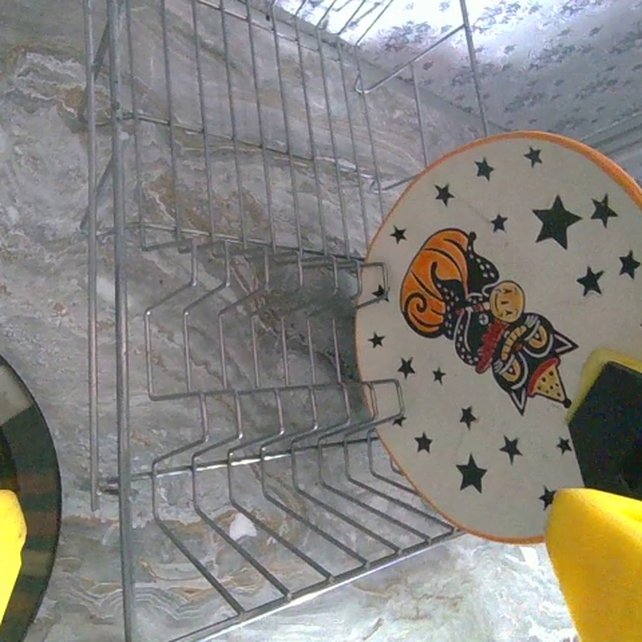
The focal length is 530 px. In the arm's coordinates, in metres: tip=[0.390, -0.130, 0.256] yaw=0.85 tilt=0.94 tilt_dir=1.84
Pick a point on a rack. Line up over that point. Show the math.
Rack: at (257, 146)
Where the gripper would land: (26, 492)
Error right in the image ≈ 0.144 m
Error up in the image ≈ 0.268 m
Image right, in the arm's axes = (cos(yaw), sin(yaw)) = (cos(0.85), sin(0.85)) = (0.660, 0.751)
Image up, in the arm's axes = (-sin(yaw), cos(yaw)) = (-0.751, 0.660)
Move = error right · image right + error up · image up = 0.144 · (0.660, 0.751) + 0.268 · (-0.751, 0.660) = (-0.106, 0.285) m
Target = tip + move = (0.390, -0.130) + (-0.106, 0.285) = (0.284, 0.155) m
Distance to move = √((-0.106)² + 0.285²) = 0.304 m
Already lined up (within 0.02 m)? 0.304 ≥ 0.02, so no
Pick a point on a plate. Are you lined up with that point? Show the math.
Plate: at (527, 257)
Where the gripper would land: (26, 492)
Error right in the image ≈ 0.198 m
Error up in the image ≈ 0.120 m
Image right, in the arm's axes = (cos(yaw), sin(yaw)) = (cos(0.85), sin(0.85)) = (0.660, 0.751)
Image up, in the arm's axes = (-sin(yaw), cos(yaw)) = (-0.751, 0.660)
Move = error right · image right + error up · image up = 0.198 · (0.660, 0.751) + 0.120 · (-0.751, 0.660) = (0.041, 0.228) m
Target = tip + move = (0.390, -0.130) + (0.041, 0.228) = (0.431, 0.098) m
Distance to move = √(0.041² + 0.228²) = 0.232 m
Lined up (within 0.02 m)? 0.232 ≥ 0.02, so no
